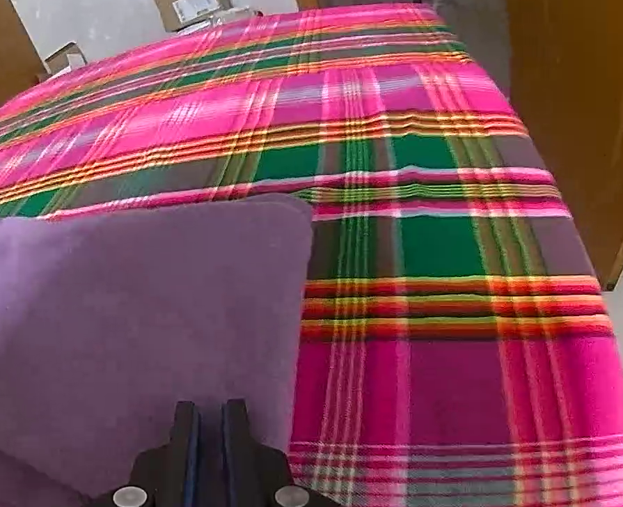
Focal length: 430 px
Please verify whether the lens is less than 0.4 meters from the spot at pixel [443, 212]. Reply YES or NO.
YES
What's nearer the camera in this picture, the spot at pixel [163, 216] or the spot at pixel [514, 154]?
spot at pixel [163, 216]
Quick check: how far is the spot at pixel [442, 87] from the spot at pixel [163, 216] in m?
0.231
Check which of the spot at pixel [421, 161] and the spot at pixel [442, 87] is farther from the camera.
spot at pixel [442, 87]
Quick check: how far is the spot at pixel [534, 90] from the spot at pixel [385, 99] in m?
1.438
